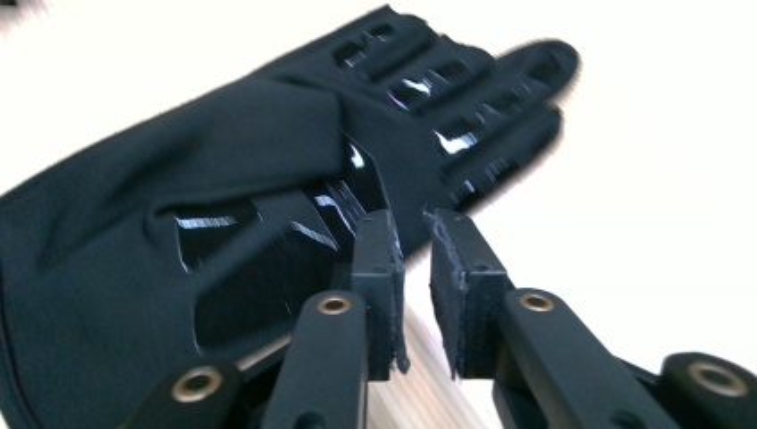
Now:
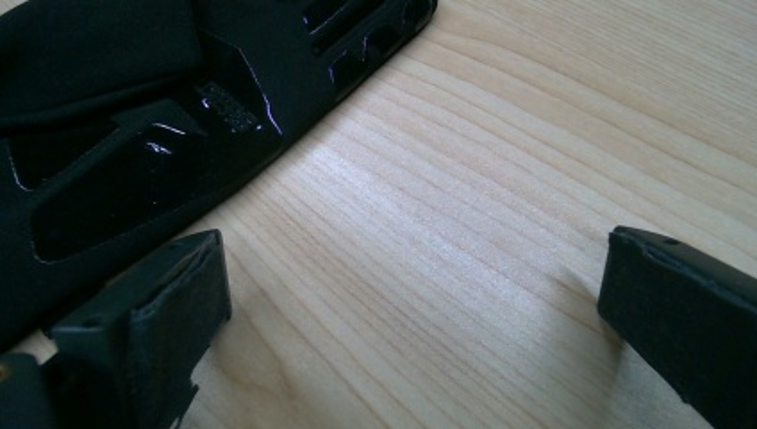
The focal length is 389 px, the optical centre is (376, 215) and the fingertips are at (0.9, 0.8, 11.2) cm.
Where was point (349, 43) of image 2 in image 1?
[472, 172]
